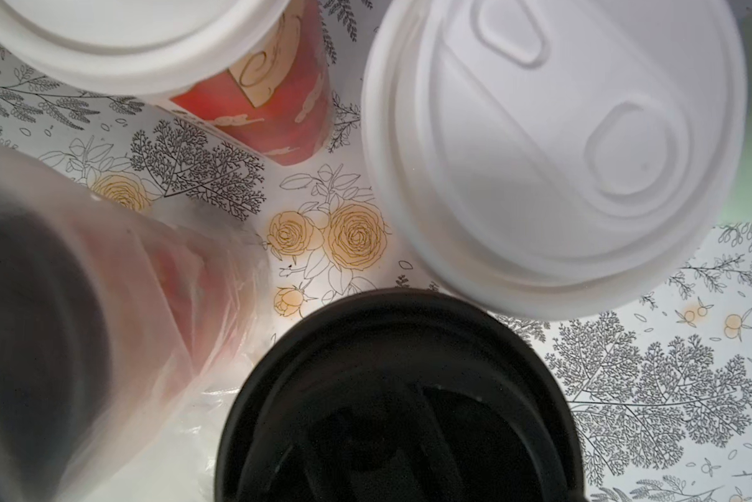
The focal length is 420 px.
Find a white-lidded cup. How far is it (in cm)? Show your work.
Location: (555, 77)
Edge pixels: (362, 110), (744, 110)
Size in pixels = 744 - 362 = 382 px
Actual size: about 8.3 cm
Distance = focal length * actual size / size in pixels = 420 * 8.3 / 382 = 9.1 cm
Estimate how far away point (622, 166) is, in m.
0.088
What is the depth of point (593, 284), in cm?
9.5
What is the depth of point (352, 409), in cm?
8.7
